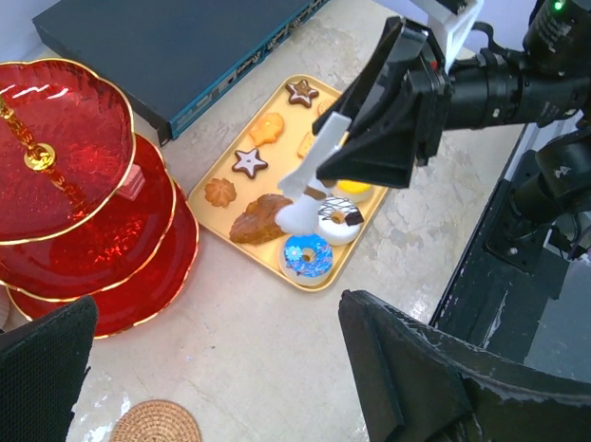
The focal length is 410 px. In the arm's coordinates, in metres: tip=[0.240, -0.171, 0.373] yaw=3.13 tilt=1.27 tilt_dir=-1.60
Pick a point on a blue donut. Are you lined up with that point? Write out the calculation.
Blue donut: pixel (305, 257)
Spot straight below the gripper: (224, 383)
Offset right in the image ≈ 0.098 m
Offset up in the image ≈ 0.147 m
Image right, in the arm's axes = (cos(yaw), sin(yaw)) = (cos(3.13), sin(3.13)) = (-1.000, 0.012)
Image up, in the arm's axes = (-sin(yaw), cos(yaw)) = (-0.012, -1.000)
Move = offset right × image right + offset up × image up = 0.098 × (-1.000, 0.012) + 0.147 × (-0.012, -1.000) = (-0.100, -0.146) m
Goal = tip + move = (0.240, -0.171) + (-0.100, -0.146) = (0.140, -0.317) m
Length of the move = √((-0.100)² + (-0.146)²) = 0.177 m
Lined up (within 0.02 m)? 0.177 ≥ 0.02, so no
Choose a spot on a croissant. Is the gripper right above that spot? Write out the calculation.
Croissant: pixel (260, 218)
Spot straight below the gripper: (224, 383)
Offset right in the image ≈ 0.043 m
Offset up in the image ≈ 0.201 m
Image right, in the arm's axes = (cos(yaw), sin(yaw)) = (cos(3.13), sin(3.13)) = (-1.000, 0.012)
Image up, in the arm's axes = (-sin(yaw), cos(yaw)) = (-0.012, -1.000)
Move = offset right × image right + offset up × image up = 0.043 × (-1.000, 0.012) + 0.201 × (-0.012, -1.000) = (-0.045, -0.200) m
Goal = tip + move = (0.240, -0.171) + (-0.045, -0.200) = (0.195, -0.371) m
Length of the move = √((-0.045)² + (-0.200)²) = 0.205 m
Lined up (within 0.02 m)? 0.205 ≥ 0.02, so no
